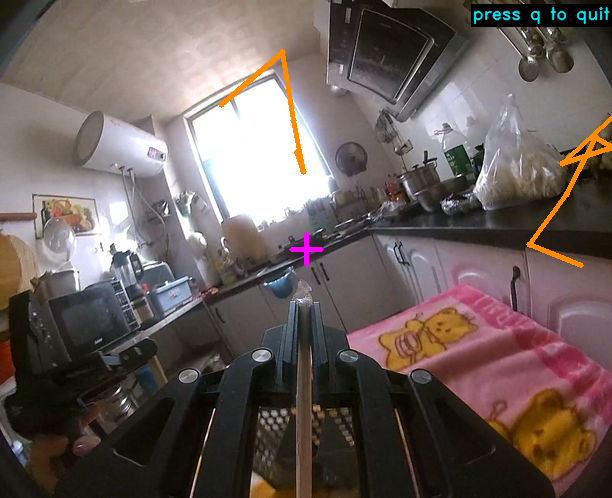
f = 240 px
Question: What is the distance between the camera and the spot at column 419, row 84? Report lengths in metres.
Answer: 0.9

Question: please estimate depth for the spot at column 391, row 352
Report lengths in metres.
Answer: 0.4

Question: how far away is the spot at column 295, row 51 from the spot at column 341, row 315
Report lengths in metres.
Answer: 2.6

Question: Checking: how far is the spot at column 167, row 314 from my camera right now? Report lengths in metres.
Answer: 1.2

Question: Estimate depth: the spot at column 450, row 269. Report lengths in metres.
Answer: 0.6

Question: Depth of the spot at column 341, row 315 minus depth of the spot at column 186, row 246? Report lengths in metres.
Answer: -0.3

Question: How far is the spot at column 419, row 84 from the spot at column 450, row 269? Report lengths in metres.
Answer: 1.0

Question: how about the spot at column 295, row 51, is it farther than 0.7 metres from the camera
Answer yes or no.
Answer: Yes

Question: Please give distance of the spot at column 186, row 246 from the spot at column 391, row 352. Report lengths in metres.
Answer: 1.8

